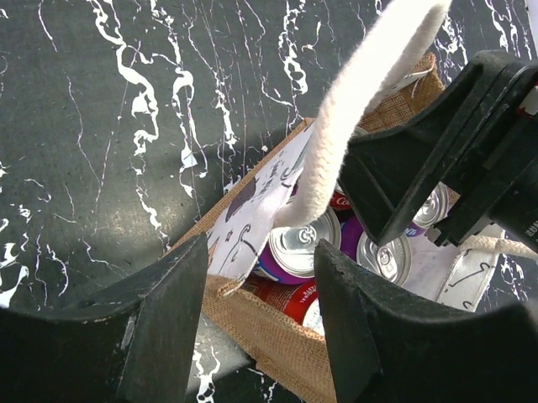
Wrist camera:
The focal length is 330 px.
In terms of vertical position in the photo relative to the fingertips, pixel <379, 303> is further down.
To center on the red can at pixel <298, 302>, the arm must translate right.
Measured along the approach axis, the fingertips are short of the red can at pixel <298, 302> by 7 mm.
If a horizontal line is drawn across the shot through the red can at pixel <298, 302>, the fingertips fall above it.
